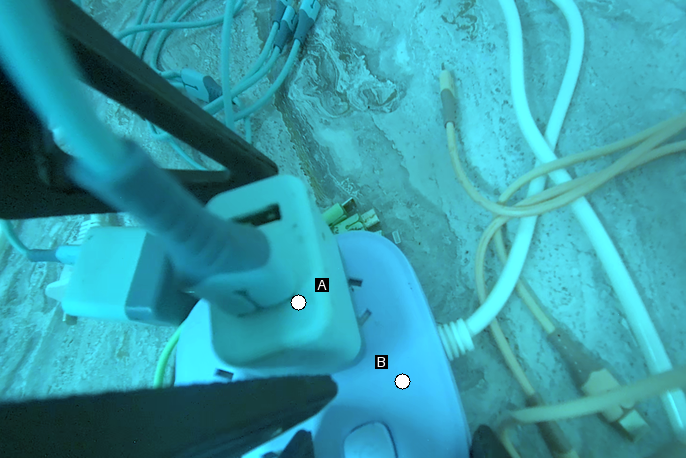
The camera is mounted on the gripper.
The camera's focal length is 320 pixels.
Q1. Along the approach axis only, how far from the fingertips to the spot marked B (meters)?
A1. 0.013 metres

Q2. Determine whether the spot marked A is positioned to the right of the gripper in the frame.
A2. No

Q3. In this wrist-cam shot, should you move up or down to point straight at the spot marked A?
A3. Up

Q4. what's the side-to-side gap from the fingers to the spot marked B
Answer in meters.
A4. Right by 0.005 metres

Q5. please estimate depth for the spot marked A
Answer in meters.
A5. 0.063 metres

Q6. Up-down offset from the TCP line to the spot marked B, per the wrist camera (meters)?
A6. Up by 0.011 metres

